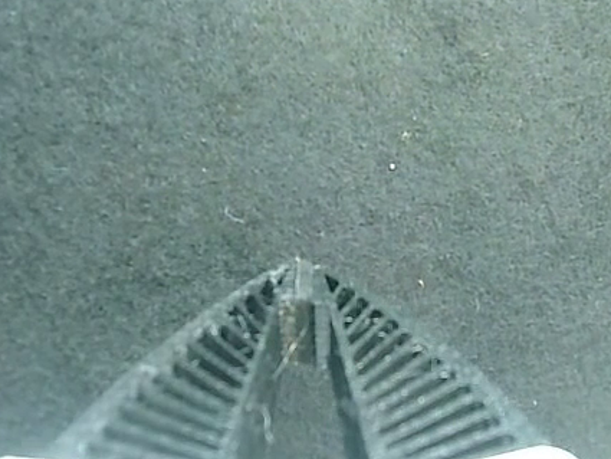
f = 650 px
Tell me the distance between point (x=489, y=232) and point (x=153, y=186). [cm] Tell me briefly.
Somewhere around 7.3 cm.
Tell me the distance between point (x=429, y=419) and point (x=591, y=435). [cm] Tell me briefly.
Somewhere around 6.9 cm.
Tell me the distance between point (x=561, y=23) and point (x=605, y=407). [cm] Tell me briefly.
Somewhere around 8.8 cm.
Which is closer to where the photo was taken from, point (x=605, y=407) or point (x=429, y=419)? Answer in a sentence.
That's point (x=429, y=419).
